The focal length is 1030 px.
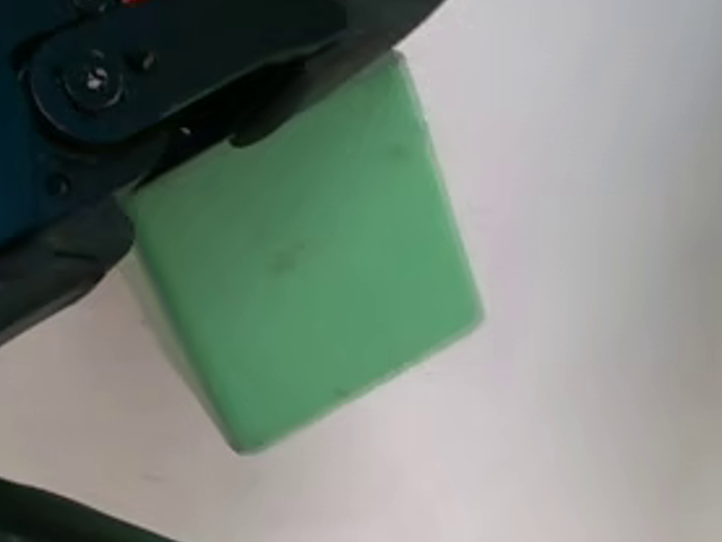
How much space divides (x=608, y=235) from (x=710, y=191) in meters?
0.041

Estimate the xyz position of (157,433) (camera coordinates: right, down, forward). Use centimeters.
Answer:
(-6.4, 5.2, 31.7)

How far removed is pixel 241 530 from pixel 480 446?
0.093 m

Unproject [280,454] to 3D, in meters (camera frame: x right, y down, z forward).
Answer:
(-0.027, 0.062, 0.341)

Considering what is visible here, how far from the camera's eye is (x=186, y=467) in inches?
12.85

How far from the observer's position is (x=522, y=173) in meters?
0.344

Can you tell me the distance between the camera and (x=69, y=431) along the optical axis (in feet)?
0.994

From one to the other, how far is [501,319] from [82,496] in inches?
6.03

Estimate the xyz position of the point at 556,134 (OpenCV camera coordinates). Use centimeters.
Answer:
(6.1, -4.3, 34.4)

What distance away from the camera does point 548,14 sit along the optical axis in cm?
32.7

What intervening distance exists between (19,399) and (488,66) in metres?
0.174

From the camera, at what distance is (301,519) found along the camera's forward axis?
35.5cm

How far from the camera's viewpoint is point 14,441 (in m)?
0.296

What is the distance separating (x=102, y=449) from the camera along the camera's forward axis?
31.1 cm

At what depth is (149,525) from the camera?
1.077ft

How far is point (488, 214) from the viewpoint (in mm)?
343

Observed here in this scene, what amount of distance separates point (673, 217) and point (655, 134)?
33 mm
